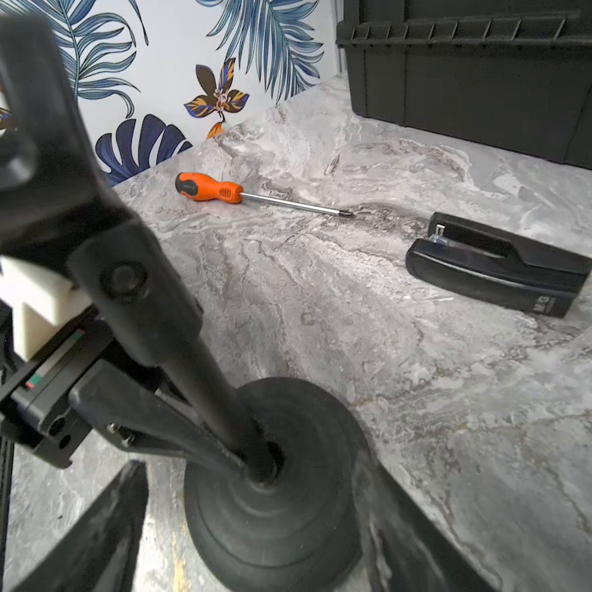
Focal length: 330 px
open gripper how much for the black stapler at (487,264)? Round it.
5 centimeters.
